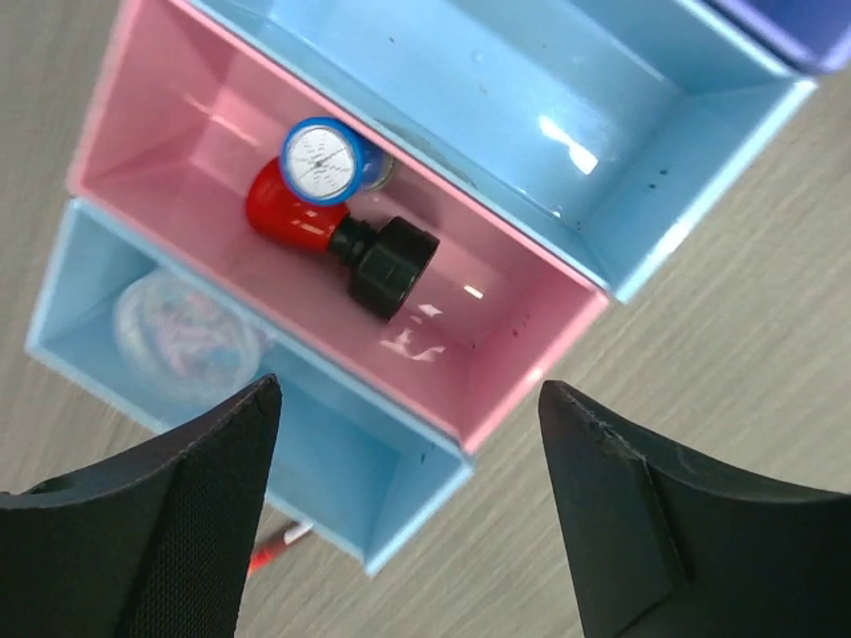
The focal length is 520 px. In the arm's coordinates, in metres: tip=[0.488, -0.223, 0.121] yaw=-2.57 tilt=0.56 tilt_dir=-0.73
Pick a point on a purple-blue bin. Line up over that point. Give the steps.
Purple-blue bin: at (807, 32)
Going straight down, the gripper lands at: (452, 291)
Gap right in the picture ≈ 0.101 m
Gap up in the picture ≈ 0.094 m
Picture right, in the arm's axes = (cos(yaw), sin(yaw)) = (cos(-2.57), sin(-2.57)) = (-0.841, -0.541)
Picture up, in the arm's axes = (-sin(yaw), cos(yaw)) = (0.541, -0.841)
Move = gap right × picture right + gap up × picture up = 0.101 × (-0.841, -0.541) + 0.094 × (0.541, -0.841) = (-0.034, -0.134) m
Target = tip + move = (0.488, -0.223) + (-0.034, -0.134) = (0.454, -0.357) m
Length of the move = √((-0.034)² + (-0.134)²) = 0.138 m
Already lined up (within 0.02 m)? 0.138 ≥ 0.02, so no
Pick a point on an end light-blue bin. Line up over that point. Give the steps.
End light-blue bin: at (599, 120)
Going straight down, the gripper lands at: (452, 291)
Gap right in the picture ≈ 0.058 m
Gap up in the picture ≈ 0.075 m
Picture right, in the arm's axes = (cos(yaw), sin(yaw)) = (cos(-2.57), sin(-2.57)) = (-0.841, -0.541)
Picture up, in the arm's axes = (-sin(yaw), cos(yaw)) = (0.541, -0.841)
Move = gap right × picture right + gap up × picture up = 0.058 × (-0.841, -0.541) + 0.075 × (0.541, -0.841) = (-0.008, -0.094) m
Target = tip + move = (0.488, -0.223) + (-0.008, -0.094) = (0.480, -0.317) m
Length of the move = √((-0.008)² + (-0.094)²) = 0.094 m
Already lined up (within 0.02 m)? 0.094 ≥ 0.02, so no
